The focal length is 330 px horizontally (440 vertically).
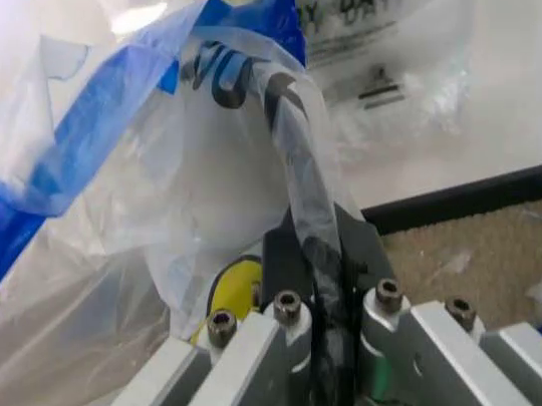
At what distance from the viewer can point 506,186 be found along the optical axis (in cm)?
45.7

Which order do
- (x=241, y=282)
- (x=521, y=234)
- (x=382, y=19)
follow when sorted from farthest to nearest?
(x=521, y=234)
(x=382, y=19)
(x=241, y=282)

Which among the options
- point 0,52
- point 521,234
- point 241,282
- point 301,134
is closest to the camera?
point 301,134

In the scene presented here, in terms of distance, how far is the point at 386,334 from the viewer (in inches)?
3.24

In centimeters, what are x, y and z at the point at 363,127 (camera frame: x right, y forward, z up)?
(9.5, 33.3, 5.8)

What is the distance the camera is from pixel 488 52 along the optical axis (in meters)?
0.35

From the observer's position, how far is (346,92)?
31.8 cm

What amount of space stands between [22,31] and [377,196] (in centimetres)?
48.0

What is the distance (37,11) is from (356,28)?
0.34m

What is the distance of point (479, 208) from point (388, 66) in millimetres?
288

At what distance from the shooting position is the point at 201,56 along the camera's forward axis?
0.438 ft

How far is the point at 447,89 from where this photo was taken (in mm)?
308

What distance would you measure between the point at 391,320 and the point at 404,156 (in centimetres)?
39.9

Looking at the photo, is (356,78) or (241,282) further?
(356,78)

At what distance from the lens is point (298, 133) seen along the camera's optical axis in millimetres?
110

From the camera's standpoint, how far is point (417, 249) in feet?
1.62

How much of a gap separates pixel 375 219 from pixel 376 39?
266 millimetres

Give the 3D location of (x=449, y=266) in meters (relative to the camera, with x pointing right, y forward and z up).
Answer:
(0.259, 0.463, -0.069)

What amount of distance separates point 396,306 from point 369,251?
2.0cm

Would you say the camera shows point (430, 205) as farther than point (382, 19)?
Yes

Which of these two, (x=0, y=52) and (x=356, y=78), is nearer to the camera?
(x=356, y=78)

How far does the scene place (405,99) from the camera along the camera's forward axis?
31.7cm

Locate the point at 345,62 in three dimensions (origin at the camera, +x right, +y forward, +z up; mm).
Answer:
(70, 302, 97)
